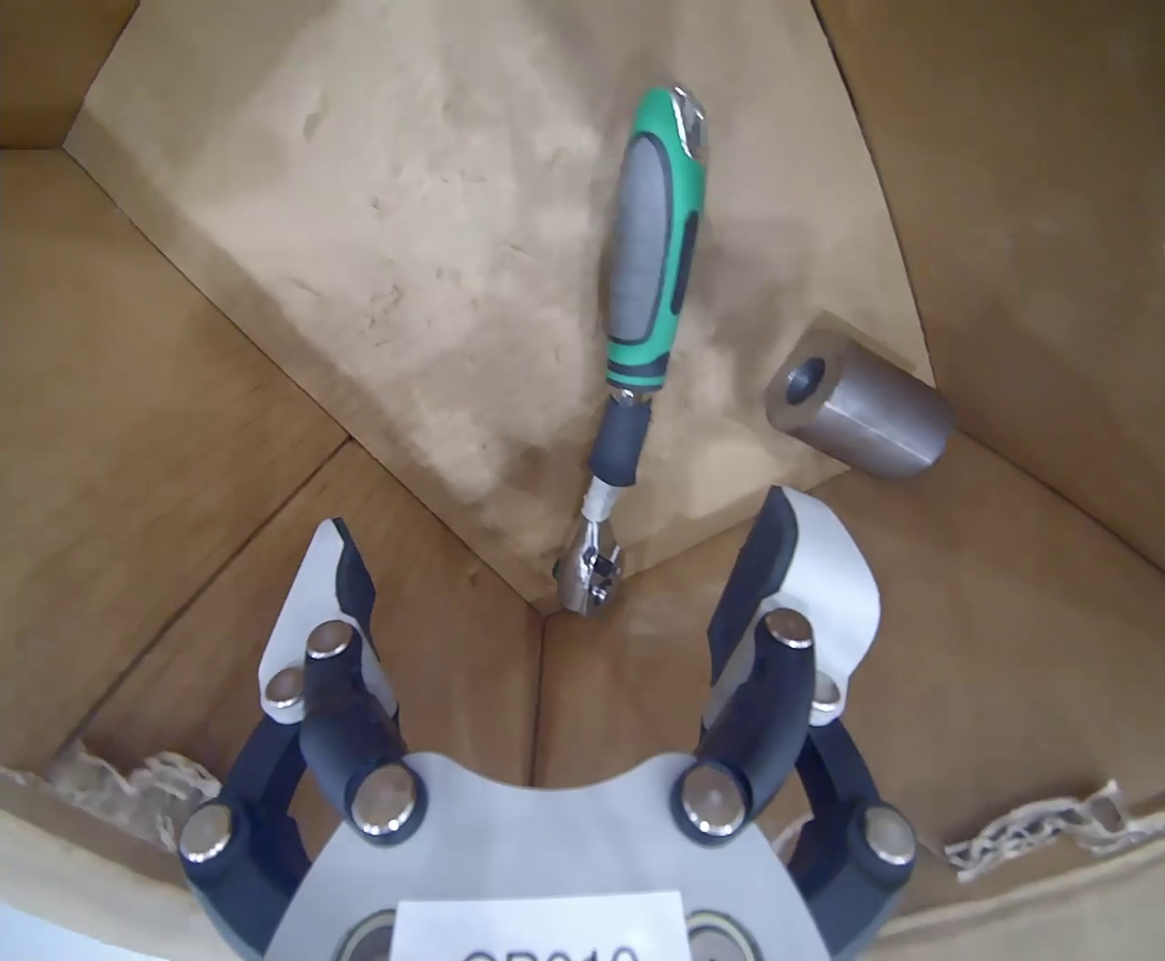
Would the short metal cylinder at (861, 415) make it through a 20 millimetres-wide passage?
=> no
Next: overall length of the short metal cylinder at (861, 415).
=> 65 millimetres
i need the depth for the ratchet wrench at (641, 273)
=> 136 millimetres
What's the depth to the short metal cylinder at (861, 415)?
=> 148 millimetres
